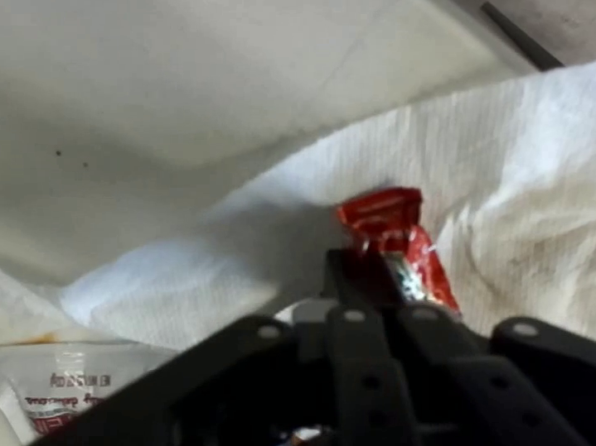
Along the camera's viewing axis, the pale packet located at (79, 381) is 0.20 m out.
Along the camera's viewing axis, the spot at pixel (68, 165) is 0.17 m out.
Along the camera's viewing axis, the sachet located at (385, 210) is 0.16 m out.
Along the camera's viewing axis, the spot at pixel (141, 122) is 0.16 m out.
Along the camera's viewing axis, the spot at pixel (487, 45) is 0.15 m out.
Along the camera's viewing axis, the spot at pixel (563, 258) is 0.17 m out.
The direct distance between the sachet located at (385, 210) and the pale packet located at (79, 381) works out to 0.12 m.
